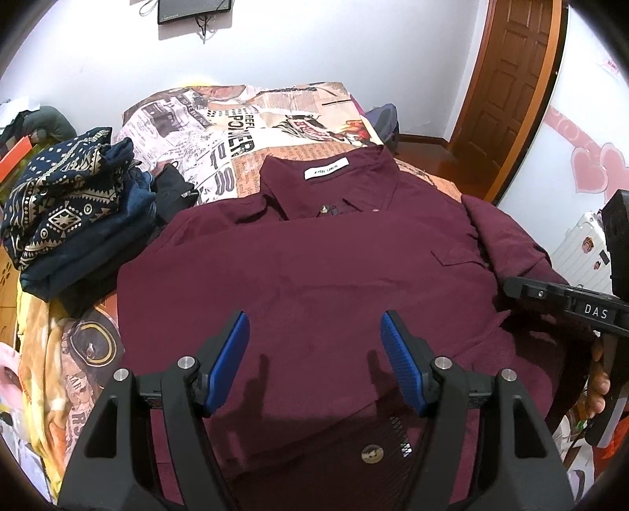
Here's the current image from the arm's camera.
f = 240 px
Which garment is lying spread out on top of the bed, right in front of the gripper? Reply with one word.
Shirt
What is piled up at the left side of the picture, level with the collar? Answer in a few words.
A stack of folded dark clothes
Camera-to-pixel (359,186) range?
I'd estimate 298 millimetres.
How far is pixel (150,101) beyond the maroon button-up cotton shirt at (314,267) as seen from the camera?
It's 250 millimetres farther away.
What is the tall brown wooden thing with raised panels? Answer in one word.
Door
